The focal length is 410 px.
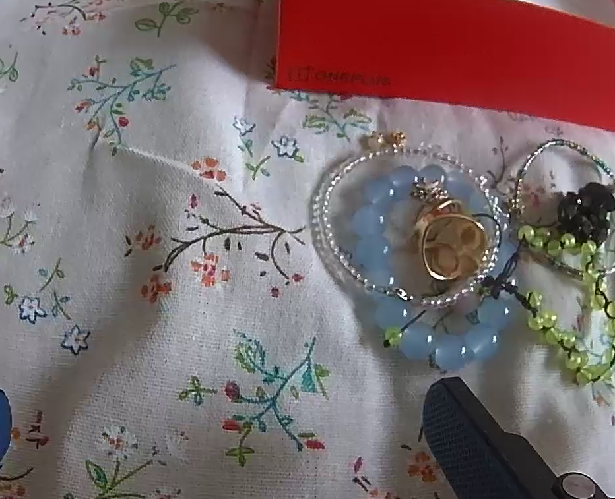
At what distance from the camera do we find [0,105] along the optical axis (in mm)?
172

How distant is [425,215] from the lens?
0.544 ft

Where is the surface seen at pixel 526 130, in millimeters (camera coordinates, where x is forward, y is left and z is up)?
(191, -97, 50)

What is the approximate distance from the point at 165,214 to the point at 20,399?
7.6 cm

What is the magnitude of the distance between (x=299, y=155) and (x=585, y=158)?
0.131 metres

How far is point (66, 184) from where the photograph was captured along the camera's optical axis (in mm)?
154

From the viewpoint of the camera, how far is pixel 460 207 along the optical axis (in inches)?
6.74

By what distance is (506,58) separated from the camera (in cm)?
17.0

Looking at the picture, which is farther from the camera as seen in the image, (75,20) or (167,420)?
(75,20)

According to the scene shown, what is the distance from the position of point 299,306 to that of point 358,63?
0.317 feet

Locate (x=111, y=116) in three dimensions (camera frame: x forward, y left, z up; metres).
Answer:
(0.167, 0.074, 0.051)

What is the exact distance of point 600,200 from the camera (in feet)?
0.528

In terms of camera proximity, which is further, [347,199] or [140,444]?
[347,199]

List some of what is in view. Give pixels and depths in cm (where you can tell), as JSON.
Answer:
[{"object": "floral bedsheet", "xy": [87, 254], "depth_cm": 14.4}, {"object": "pale blue bead bracelet", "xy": [385, 254]}, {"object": "open red box", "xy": [464, 55], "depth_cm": 17.0}, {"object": "green bead bracelet", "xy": [569, 312]}]

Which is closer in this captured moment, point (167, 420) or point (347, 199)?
point (167, 420)

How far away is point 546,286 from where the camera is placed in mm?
161

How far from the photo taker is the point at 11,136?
0.164 m

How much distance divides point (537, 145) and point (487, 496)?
0.154 m
